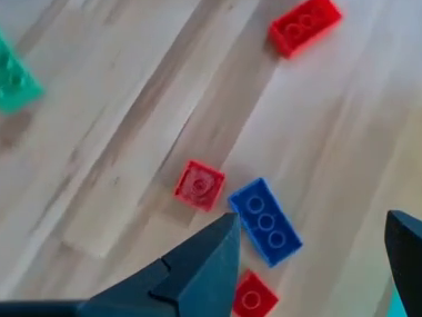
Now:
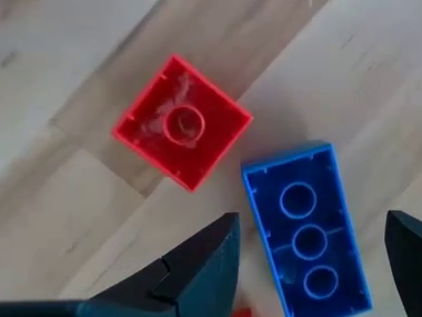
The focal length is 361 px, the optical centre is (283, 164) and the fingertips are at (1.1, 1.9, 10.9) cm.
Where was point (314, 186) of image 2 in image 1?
[261, 197]
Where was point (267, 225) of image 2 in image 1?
[245, 218]
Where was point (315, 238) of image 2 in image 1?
[268, 219]
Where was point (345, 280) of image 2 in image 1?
[287, 236]
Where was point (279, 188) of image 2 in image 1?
[246, 200]
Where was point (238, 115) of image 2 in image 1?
[220, 176]
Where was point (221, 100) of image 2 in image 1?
[212, 172]
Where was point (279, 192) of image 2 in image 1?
[246, 202]
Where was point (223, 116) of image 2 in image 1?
[214, 178]
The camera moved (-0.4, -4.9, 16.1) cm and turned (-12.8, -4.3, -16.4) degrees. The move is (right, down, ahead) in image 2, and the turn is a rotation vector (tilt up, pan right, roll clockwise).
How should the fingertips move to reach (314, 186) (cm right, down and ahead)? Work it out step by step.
Same point in image 1: (261, 197)
Lens distortion: small
Corrected for the turn = (261, 197) rotated by (12.8, 4.3, 16.4) degrees = (291, 113)
Disparity in y = 113 - 186 = -73 px
Pixels from centre = 113 - 164 = -51 px
Depth = (focal length * move down - pixels from centre * move ahead) / disparity = (361 * (-4.9) - (-51) * 16.1) / (-73) = (-1768.9 - (-821.1)) / (-73) = -947.8 / (-73) = 13.0 cm
Right of the camera = (x - centre x) * depth / focal length = (314 - 283) * 13.0 / 361 = 1.1 cm
Down from the camera = (y - centre y) * depth / focal length = (186 - 164) * 13.0 / 361 = 0.8 cm
Offset = (right, down, depth) - fingertips = (1.1, 0.8, 13.0) - (1.1, 1.9, 10.9) = (0.0, -1.1, 2.1) cm
Between the fingers? no
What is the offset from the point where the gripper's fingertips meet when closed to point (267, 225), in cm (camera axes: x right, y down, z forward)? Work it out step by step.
Same point in image 1: (245, 218)
Lens distortion: small
Corrected for the turn = (245, 218) rotated by (12.8, 4.3, 16.4) degrees = (270, 129)
Disparity in y = 129 - 225 = -96 px
Pixels from centre = 129 - 164 = -35 px
Depth = (focal length * move down - pixels from centre * move ahead) / disparity = (361 * (-4.9) - (-35) * 16.1) / (-96) = (-1768.9 - (-563.5)) / (-96) = -1205.4 / (-96) = 12.6 cm
Right of the camera = (x - centre x) * depth / focal length = (267 - 283) * 12.6 / 361 = -0.6 cm
Down from the camera = (y - centre y) * depth / focal length = (225 - 164) * 12.6 / 361 = 2.1 cm
Offset = (right, down, depth) - fingertips = (-0.6, 2.1, 12.6) - (1.1, 1.9, 10.9) = (-1.7, 0.2, 1.7) cm
Between the fingers? maybe
